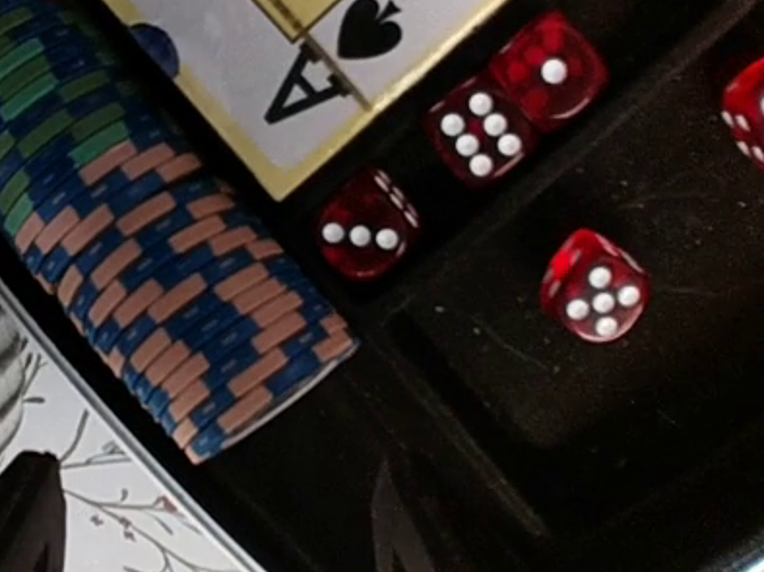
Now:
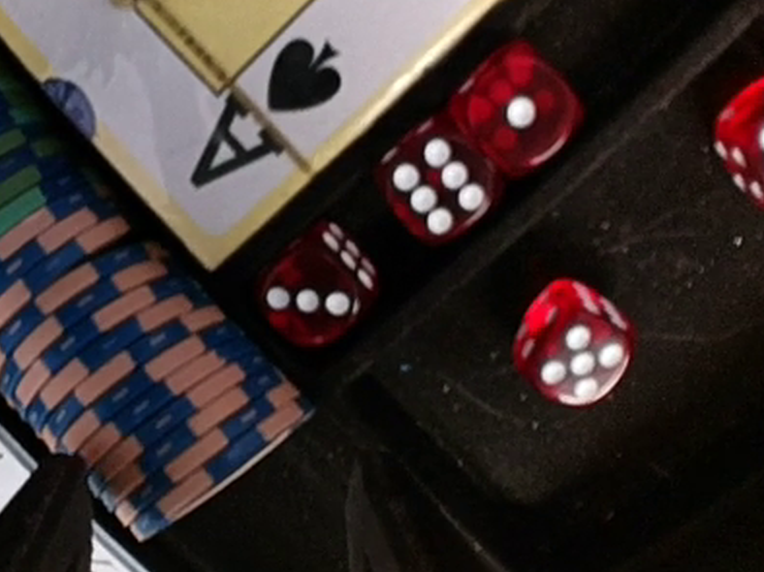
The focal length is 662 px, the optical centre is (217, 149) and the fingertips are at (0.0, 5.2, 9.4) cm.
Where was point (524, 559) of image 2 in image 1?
[543, 503]
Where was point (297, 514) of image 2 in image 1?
[334, 454]
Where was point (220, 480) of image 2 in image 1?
[280, 398]
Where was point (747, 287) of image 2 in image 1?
[750, 247]
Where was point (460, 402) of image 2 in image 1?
[489, 344]
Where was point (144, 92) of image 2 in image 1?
[225, 37]
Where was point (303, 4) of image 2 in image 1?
out of view
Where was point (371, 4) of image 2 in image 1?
out of view
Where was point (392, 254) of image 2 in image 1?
[433, 200]
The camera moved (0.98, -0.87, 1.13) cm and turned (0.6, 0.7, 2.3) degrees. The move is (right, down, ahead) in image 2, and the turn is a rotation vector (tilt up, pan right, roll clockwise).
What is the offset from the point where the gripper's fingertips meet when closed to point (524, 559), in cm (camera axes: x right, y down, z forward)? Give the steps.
Same point in image 1: (543, 503)
Lens distortion: too large to triangulate
Depth ≈ 10.4 cm
Right of the camera ≈ 6.1 cm
Down from the camera ≈ 8.1 cm
Offset = (right, down, depth) - fingertips = (6.1, 8.1, 10.4) - (0.0, 5.2, 9.4) = (6.1, 2.9, 1.0) cm
Between the fingers? no
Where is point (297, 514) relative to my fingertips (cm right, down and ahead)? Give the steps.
Same point in image 1: (334, 454)
Lens distortion: too large to triangulate
Depth ≈ 12.2 cm
Right of the camera ≈ 1.7 cm
Down from the camera ≈ 7.6 cm
Offset = (right, down, depth) - fingertips = (1.7, 7.6, 12.2) - (0.0, 5.2, 9.4) = (1.7, 2.4, 2.8) cm
Between the fingers? no
